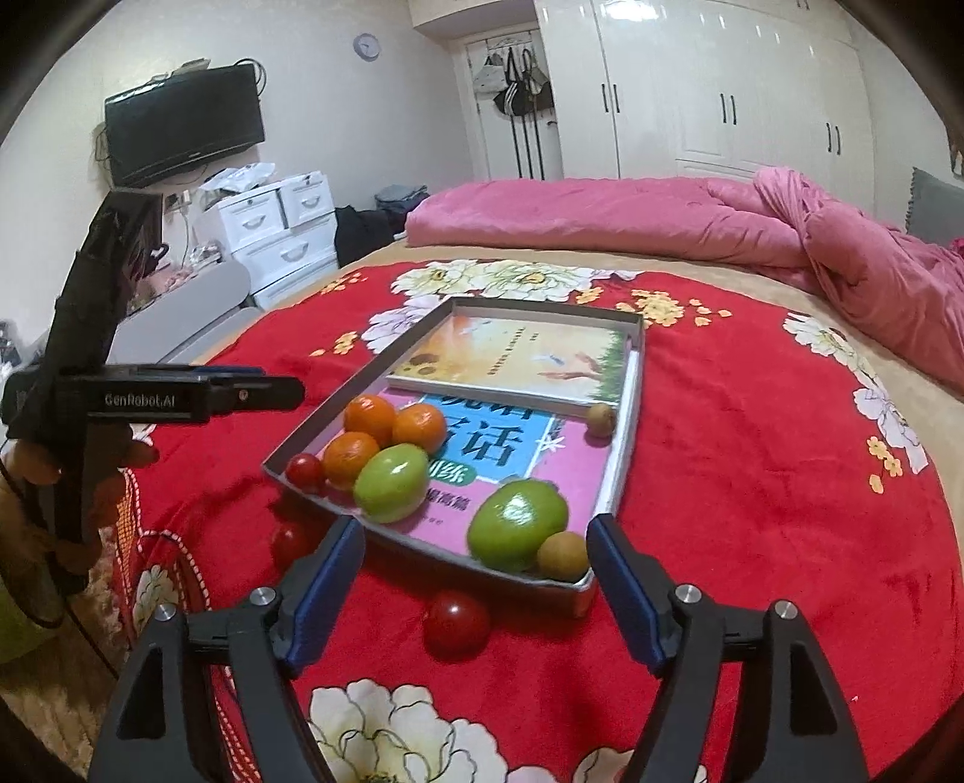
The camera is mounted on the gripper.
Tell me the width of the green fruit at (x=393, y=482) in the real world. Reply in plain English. A grasp on the green fruit at (x=393, y=482) requires a jaw opening of about 5.0 centimeters.
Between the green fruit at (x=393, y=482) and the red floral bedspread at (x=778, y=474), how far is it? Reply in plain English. The red floral bedspread at (x=778, y=474) and the green fruit at (x=393, y=482) are 25.6 centimeters apart.
